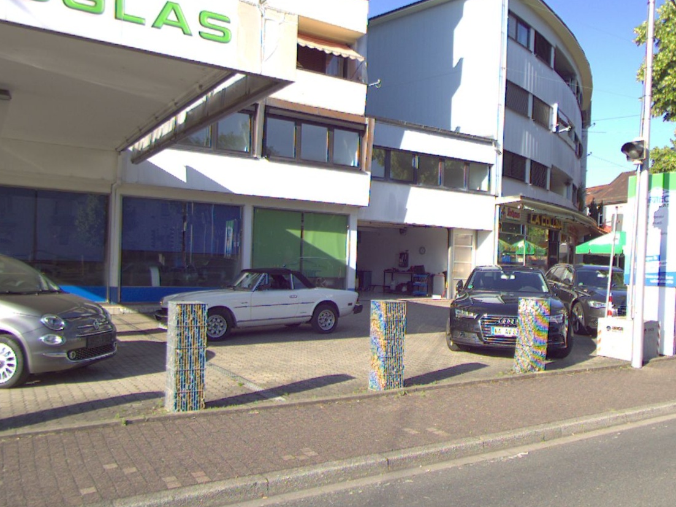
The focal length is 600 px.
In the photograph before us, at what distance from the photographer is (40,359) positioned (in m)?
6.85

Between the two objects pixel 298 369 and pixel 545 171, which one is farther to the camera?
pixel 545 171

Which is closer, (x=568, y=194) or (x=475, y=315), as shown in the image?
(x=475, y=315)

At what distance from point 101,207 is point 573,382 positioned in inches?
518

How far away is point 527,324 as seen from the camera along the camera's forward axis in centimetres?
818

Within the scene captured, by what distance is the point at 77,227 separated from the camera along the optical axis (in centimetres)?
1593

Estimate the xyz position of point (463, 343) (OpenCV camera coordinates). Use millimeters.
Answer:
(2130, 1476, 10137)

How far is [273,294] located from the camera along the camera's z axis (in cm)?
1159

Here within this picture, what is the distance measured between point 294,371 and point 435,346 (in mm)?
3293

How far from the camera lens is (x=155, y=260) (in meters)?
17.4

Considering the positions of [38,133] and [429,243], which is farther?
[429,243]

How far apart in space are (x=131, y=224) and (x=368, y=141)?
8.07m

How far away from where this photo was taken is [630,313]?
8.88m

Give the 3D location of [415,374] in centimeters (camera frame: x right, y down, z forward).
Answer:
(100, 150, 766)

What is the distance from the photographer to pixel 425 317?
1442 cm

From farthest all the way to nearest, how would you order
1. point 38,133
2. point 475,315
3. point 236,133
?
point 236,133, point 38,133, point 475,315

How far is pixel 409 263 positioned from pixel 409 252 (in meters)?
0.64

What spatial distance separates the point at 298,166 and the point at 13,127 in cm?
742

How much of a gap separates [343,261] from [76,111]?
989 cm

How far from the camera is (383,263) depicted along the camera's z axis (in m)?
26.9

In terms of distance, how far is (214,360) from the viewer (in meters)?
8.48

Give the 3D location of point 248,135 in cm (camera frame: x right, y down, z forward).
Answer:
(-254, -323, 1746)

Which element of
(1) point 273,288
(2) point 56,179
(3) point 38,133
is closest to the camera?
(1) point 273,288
